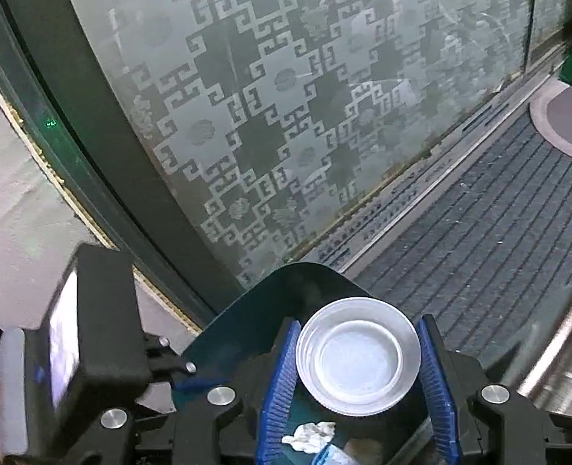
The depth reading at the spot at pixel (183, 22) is 28.5 cm.
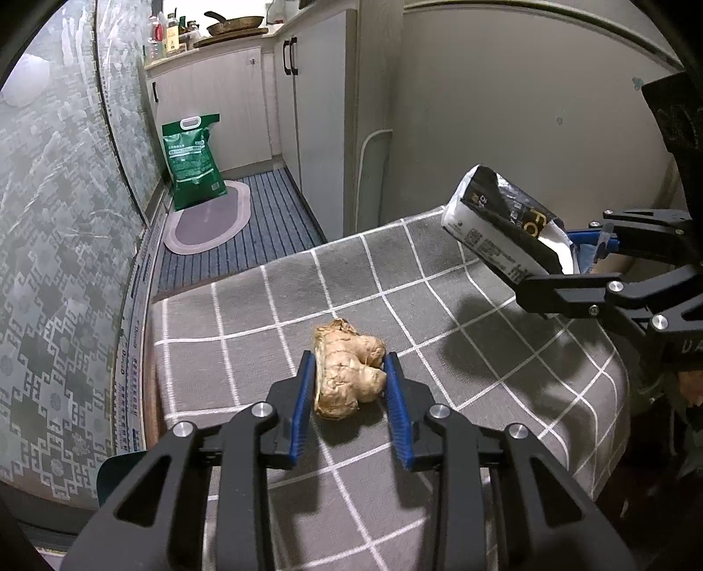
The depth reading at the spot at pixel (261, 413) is 7.5 cm.
